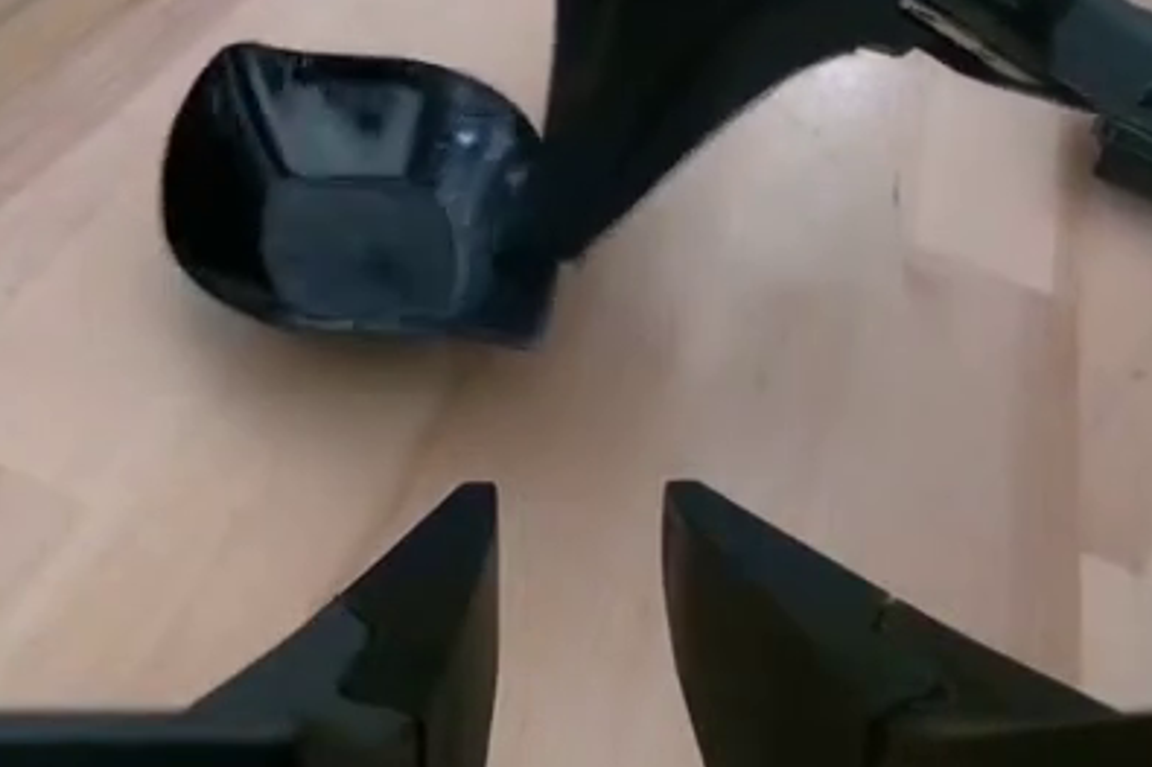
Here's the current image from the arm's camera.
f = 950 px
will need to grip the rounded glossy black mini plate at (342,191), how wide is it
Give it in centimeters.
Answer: To fit around the rounded glossy black mini plate at (342,191), the fingers should spread 7.8 cm.
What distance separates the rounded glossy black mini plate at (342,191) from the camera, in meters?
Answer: The rounded glossy black mini plate at (342,191) lies at roughly 0.194 m from the camera.
